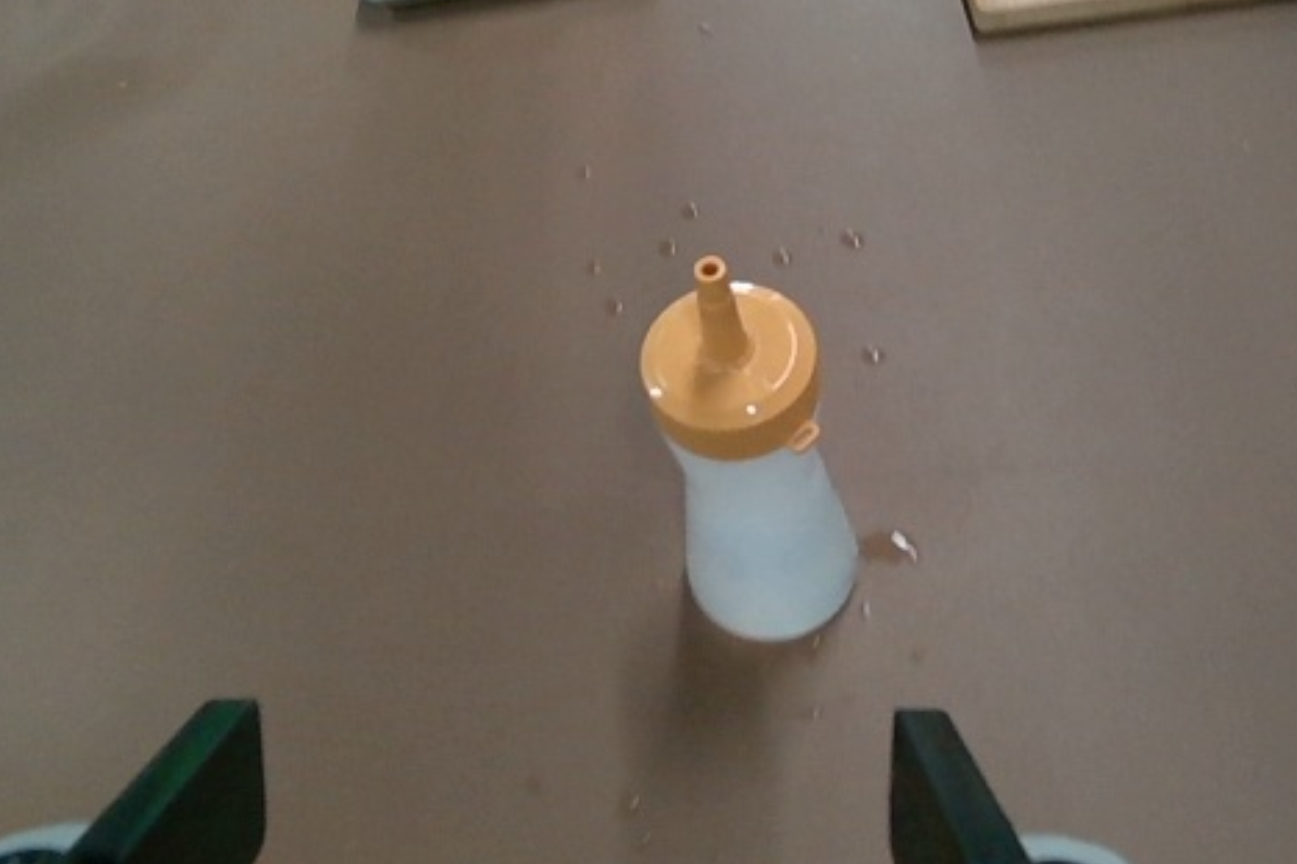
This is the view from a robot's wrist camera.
I'm curious how wide the ribbed orange nozzle cap seen at column 726, row 359 is. In cm, please. Write numbers in words. Five centimetres.
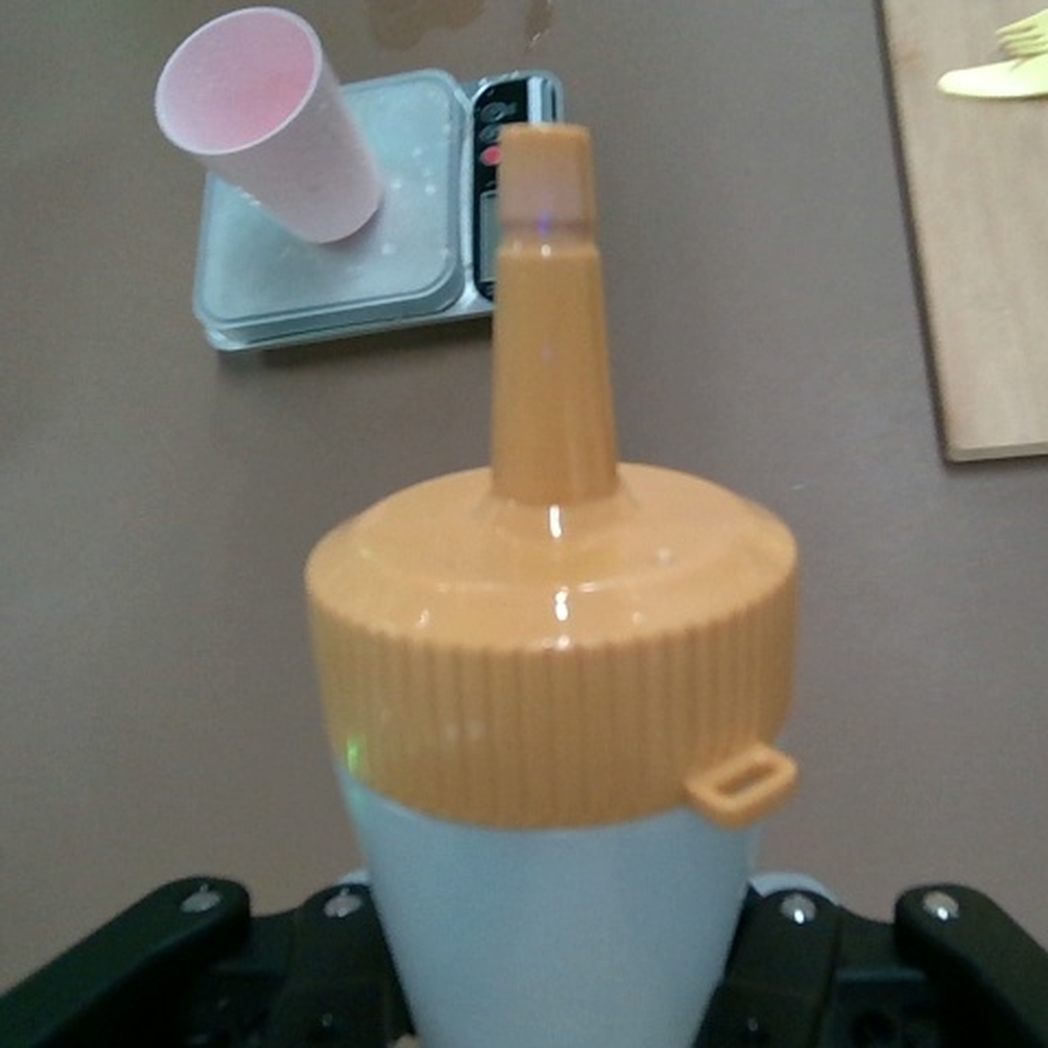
I'm curious how wide the pink cup seen at column 249, row 103 is. In cm, please. Write numbers in words. Seven centimetres.
